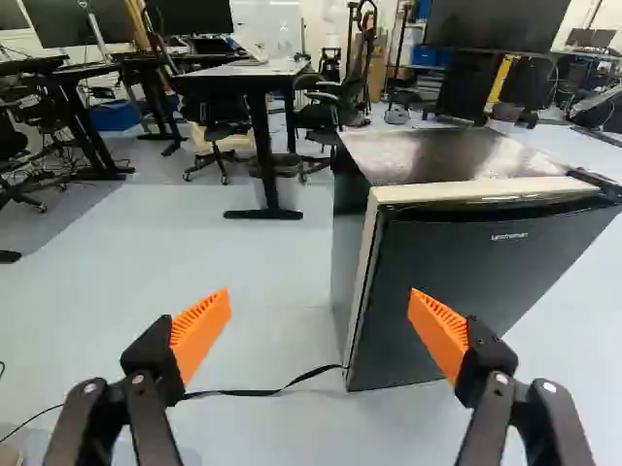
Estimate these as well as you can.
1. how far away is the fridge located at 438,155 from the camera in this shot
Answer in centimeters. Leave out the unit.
51.4
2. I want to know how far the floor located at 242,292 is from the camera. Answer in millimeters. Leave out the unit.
1180
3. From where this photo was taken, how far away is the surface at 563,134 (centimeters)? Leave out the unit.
323.6
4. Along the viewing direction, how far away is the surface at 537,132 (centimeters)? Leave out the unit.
328.9
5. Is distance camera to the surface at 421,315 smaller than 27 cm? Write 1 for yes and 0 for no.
1
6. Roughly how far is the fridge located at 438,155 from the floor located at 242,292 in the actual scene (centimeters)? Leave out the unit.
104.1
